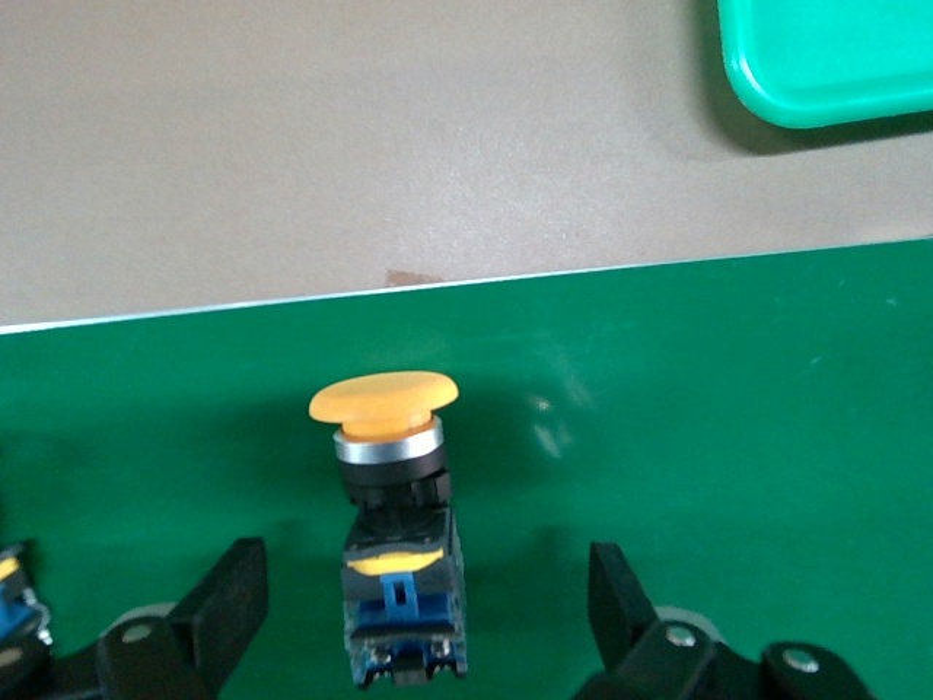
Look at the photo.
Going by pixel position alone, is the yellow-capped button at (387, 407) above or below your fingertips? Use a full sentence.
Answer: The yellow-capped button at (387, 407) appears above the fingertips in the picture.
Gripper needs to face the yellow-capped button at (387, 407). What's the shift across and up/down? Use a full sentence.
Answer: The planar move that aligns the end effector with the yellow-capped button at (387, 407) is 1.1 cm left and 4.8 cm up.
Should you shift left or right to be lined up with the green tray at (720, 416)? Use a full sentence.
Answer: Measured against the claw, the green tray at (720, 416) lies right.
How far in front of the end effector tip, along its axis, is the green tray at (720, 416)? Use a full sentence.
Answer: The remaining forward travel before the fingers are even with the green tray at (720, 416) is 1.0 cm.
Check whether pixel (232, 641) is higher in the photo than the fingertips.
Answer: No.
